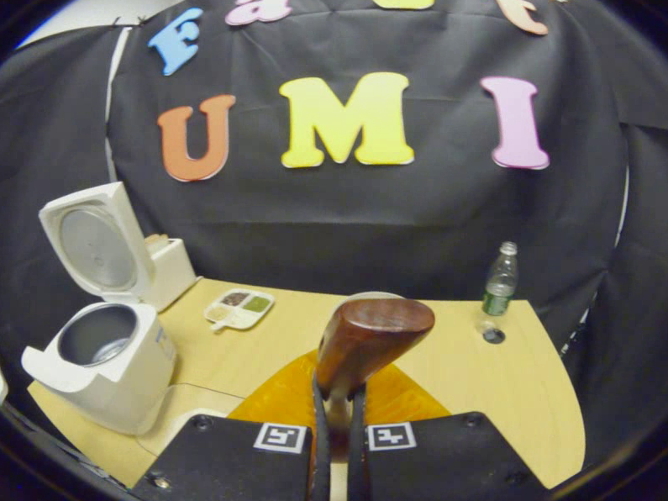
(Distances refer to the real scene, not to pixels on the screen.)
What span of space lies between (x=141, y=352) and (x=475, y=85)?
1.003 m

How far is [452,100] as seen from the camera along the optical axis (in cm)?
56.7

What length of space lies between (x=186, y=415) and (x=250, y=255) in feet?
1.941

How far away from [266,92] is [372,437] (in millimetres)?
856

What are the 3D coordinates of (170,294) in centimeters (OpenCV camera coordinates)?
(-47.1, 14.7, 67.3)

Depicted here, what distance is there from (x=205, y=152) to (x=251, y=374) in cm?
72.6

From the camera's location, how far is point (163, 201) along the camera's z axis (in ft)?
2.697

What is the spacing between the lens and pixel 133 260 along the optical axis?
371mm

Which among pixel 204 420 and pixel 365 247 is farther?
pixel 365 247

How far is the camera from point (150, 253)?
62.0cm

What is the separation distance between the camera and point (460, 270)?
28.52 inches

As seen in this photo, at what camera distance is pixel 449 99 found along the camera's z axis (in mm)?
569

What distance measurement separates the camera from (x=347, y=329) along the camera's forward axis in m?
0.074

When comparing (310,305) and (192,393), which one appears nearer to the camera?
(192,393)

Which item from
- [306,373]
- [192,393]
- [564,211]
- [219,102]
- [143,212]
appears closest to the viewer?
[306,373]

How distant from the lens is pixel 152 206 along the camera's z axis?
0.838 m

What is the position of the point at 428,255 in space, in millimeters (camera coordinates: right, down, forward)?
(267, 16, 728)
